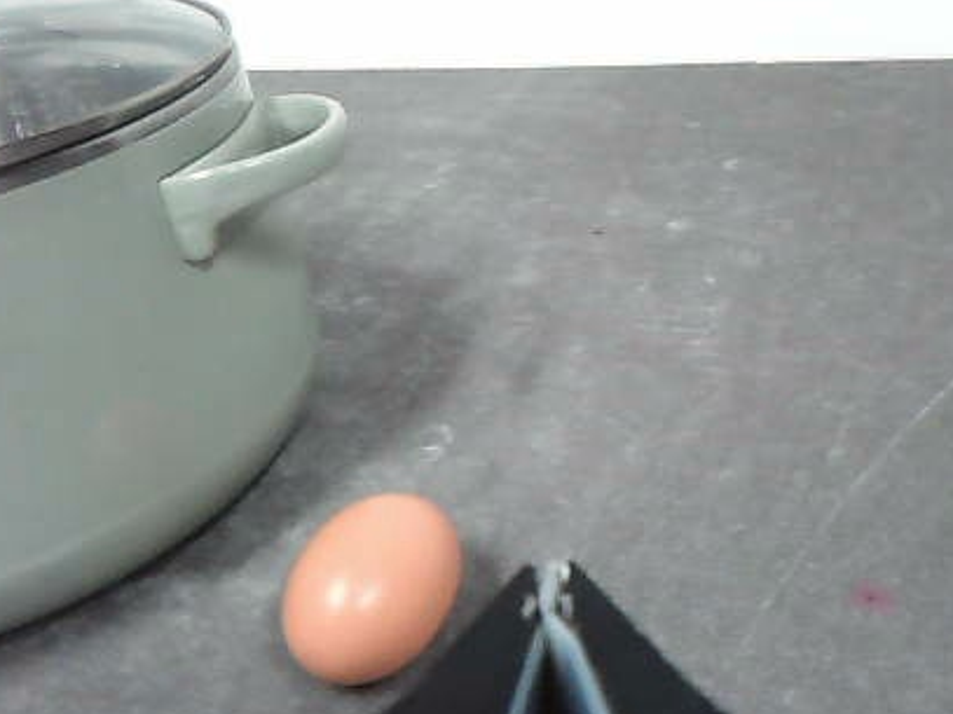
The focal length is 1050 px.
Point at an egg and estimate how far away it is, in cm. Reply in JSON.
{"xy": [373, 584], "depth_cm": 27.6}
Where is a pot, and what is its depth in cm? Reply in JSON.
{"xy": [19, 417], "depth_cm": 26.7}
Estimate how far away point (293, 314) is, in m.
0.35
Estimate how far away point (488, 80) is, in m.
0.77
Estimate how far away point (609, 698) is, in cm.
9.3
